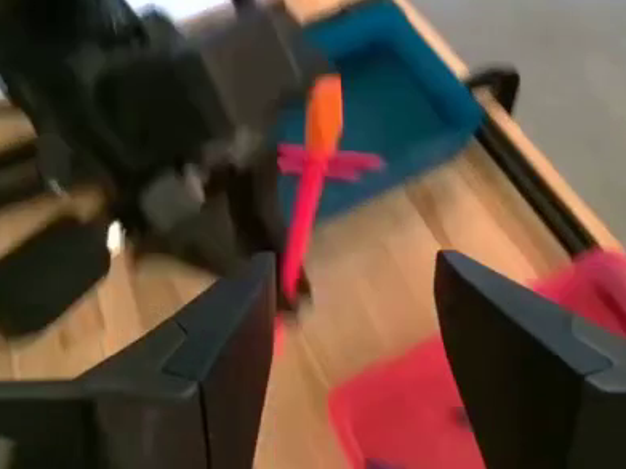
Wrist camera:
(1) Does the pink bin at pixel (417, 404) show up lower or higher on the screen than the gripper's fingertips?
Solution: The pink bin at pixel (417, 404) is lower in the picture.
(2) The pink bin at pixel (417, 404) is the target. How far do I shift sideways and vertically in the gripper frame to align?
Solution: Move the gripper 0.072 m to the right and 0.255 m down.
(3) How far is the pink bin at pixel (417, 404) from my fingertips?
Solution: 0.352 m from the fingertips.
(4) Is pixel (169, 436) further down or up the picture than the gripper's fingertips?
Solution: In the picture, pixel (169, 436) appears further down.
